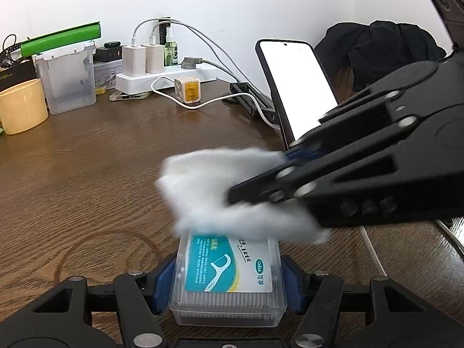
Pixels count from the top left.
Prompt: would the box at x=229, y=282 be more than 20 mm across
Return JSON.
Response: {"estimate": true}

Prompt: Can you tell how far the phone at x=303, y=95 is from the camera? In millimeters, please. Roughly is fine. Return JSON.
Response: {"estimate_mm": 256}

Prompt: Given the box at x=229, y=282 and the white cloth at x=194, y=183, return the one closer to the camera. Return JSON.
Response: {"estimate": "box"}

